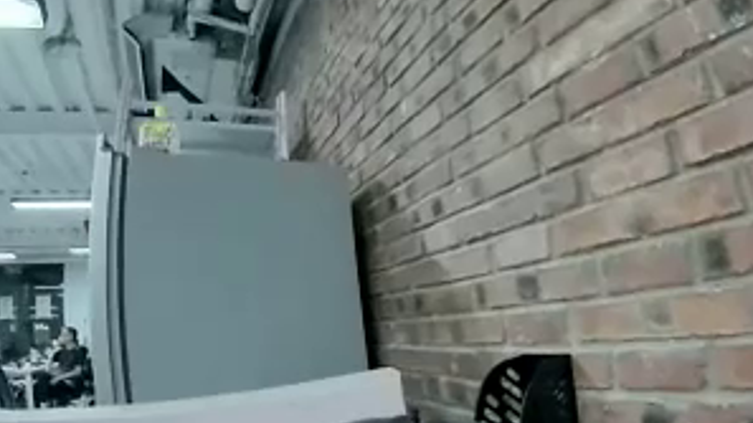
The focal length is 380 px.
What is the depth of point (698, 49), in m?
0.33
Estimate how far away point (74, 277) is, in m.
3.41
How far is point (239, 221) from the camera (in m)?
0.74
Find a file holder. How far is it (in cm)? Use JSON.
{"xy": [528, 398], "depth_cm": 42.3}
